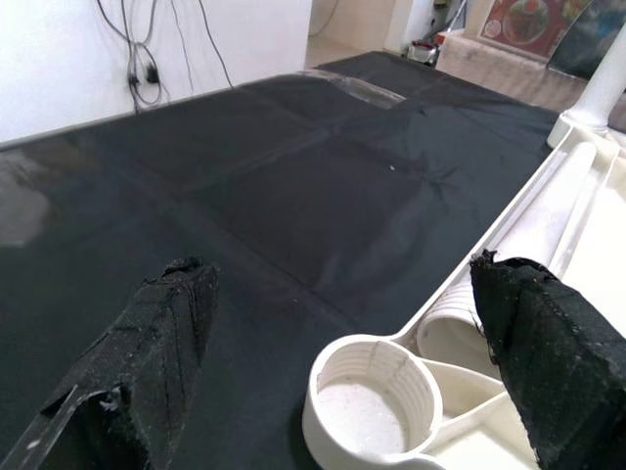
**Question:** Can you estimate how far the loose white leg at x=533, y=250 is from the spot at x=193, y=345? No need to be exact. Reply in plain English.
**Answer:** Straight line: 10 inches.

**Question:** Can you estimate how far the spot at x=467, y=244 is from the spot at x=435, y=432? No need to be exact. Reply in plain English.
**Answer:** Straight line: 7 inches.

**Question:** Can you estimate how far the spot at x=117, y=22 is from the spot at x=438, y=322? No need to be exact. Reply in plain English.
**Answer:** Straight line: 57 inches.

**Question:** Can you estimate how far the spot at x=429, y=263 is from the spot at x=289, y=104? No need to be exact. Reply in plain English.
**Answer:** Straight line: 11 inches.

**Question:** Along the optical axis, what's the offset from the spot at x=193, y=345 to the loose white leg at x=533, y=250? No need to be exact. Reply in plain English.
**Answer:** 8 inches farther.

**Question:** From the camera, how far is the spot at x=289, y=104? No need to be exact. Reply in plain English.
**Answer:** Maybe 18 inches.

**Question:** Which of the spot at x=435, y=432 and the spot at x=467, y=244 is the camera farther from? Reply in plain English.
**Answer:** The spot at x=467, y=244 is the farther one.

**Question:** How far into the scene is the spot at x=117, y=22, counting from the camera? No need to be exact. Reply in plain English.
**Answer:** Its depth is about 50 inches.

